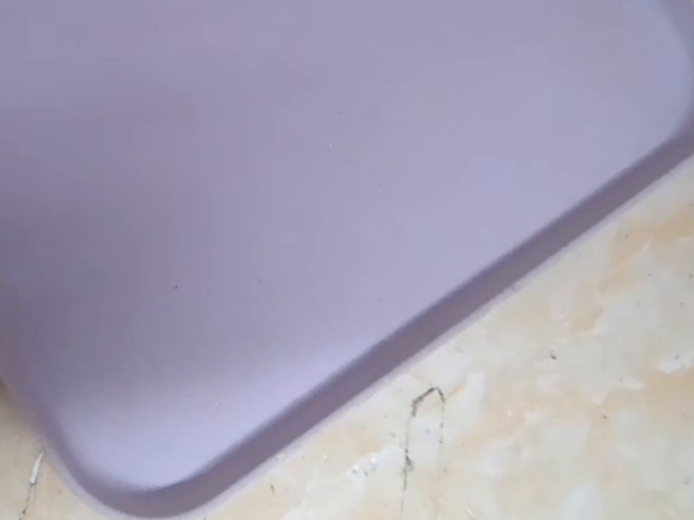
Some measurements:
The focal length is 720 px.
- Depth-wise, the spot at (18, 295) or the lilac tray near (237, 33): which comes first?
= spot at (18, 295)
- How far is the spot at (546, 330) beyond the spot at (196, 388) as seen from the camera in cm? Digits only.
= 4
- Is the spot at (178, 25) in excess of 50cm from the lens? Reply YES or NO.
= NO.
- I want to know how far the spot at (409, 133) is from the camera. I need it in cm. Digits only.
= 26
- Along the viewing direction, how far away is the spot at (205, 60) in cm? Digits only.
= 24
